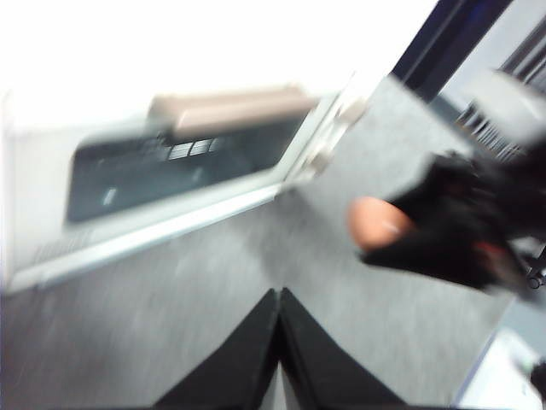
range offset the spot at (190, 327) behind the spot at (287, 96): 2.2 inches
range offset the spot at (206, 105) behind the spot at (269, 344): 5.7 inches
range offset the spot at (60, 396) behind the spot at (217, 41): 1.5 inches
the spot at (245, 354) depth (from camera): 3.2 inches
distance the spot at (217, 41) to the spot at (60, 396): 10.4 inches
